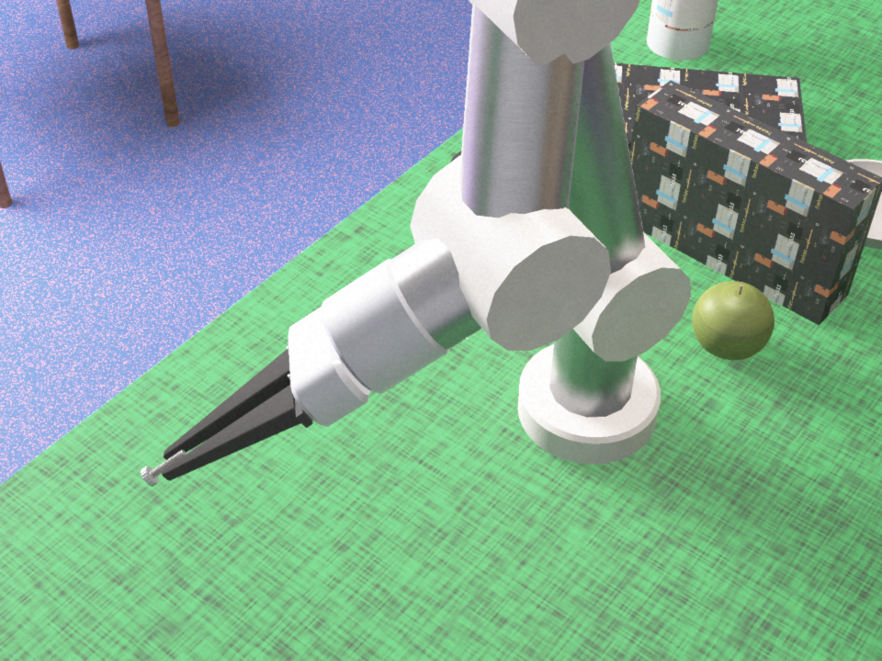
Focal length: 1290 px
[request] At what distance from the camera does the bolt seen at (153,474) appear in mm? No need to be exact.
[reply] 913 millimeters.
[request] Need to know if the surface at (28,163) is further from the camera than the box seen at (751,199). (Y/N)
[reply] Y.
[request] Which is at a greater distance from the camera, the surface at (532,393) or the surface at (793,106)?
[reply] The surface at (793,106).
[request] How far away does the surface at (563,87) sit from the point where this was shot in mm? No need to be exact.
[reply] 786 millimeters.
